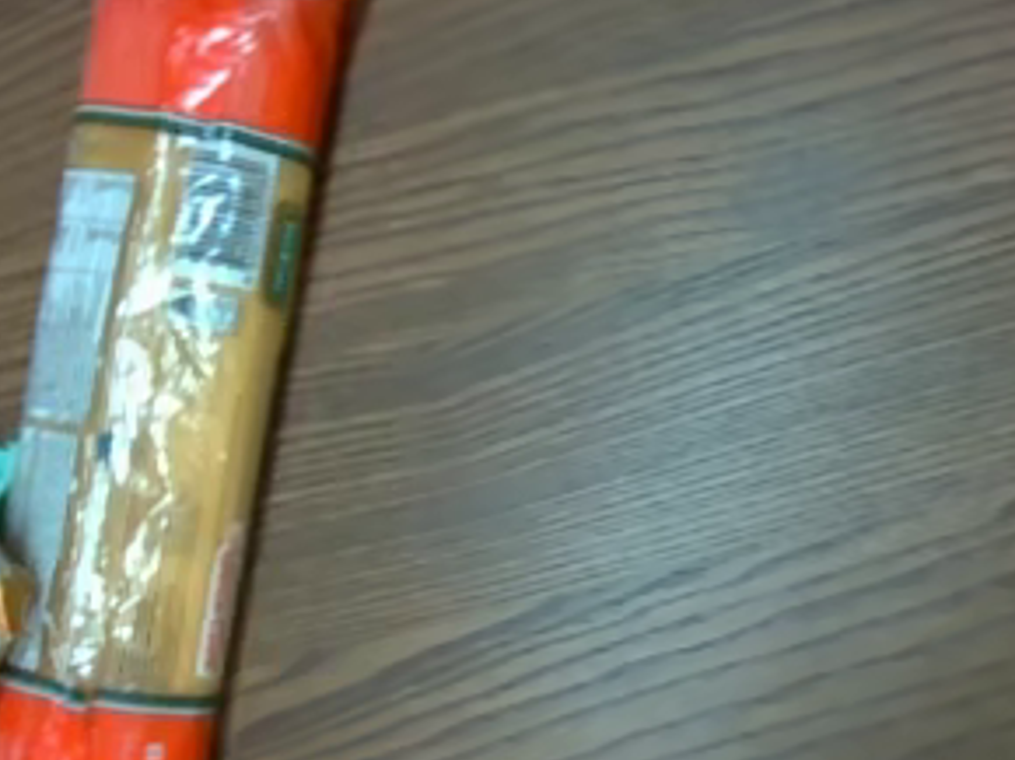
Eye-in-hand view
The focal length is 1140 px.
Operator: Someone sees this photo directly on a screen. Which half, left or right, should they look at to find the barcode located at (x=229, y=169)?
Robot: left
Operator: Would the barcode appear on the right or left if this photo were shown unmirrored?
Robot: left
